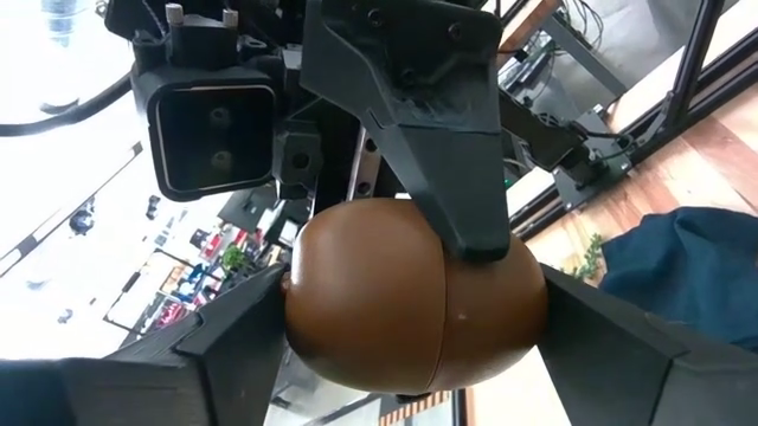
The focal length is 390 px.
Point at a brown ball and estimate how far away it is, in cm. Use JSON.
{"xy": [310, 326], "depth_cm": 8.3}
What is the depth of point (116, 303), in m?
4.014
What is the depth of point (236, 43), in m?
0.136
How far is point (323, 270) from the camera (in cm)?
8.3
